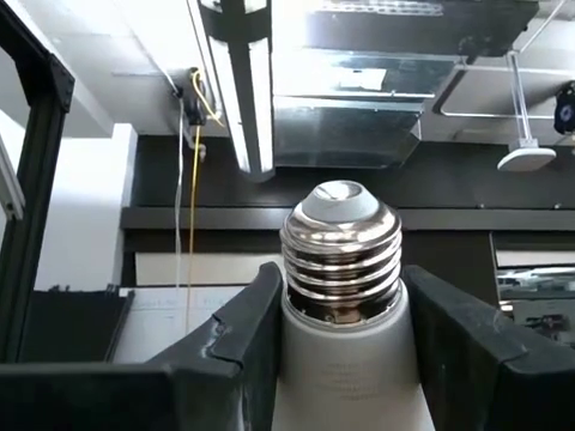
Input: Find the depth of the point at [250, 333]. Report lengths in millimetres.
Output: 68 millimetres
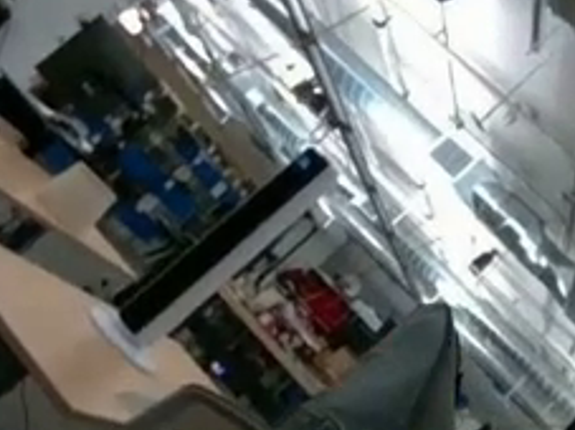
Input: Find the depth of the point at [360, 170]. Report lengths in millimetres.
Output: 5723 millimetres
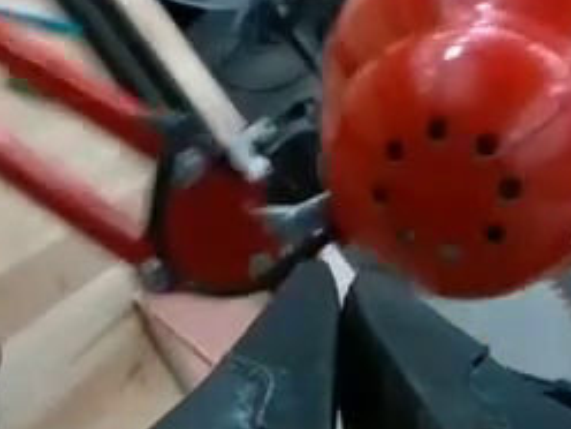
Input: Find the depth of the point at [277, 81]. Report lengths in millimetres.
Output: 3112 millimetres
